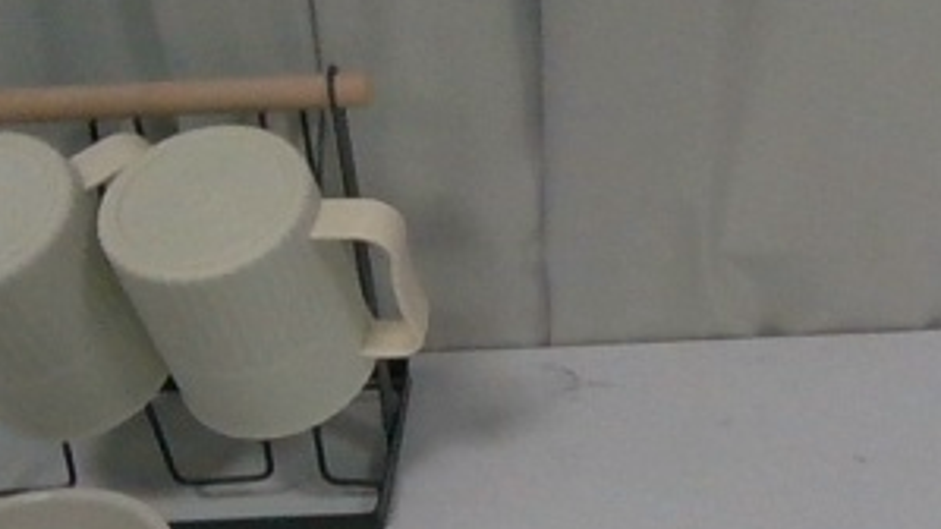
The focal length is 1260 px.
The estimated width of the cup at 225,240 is 96 mm.
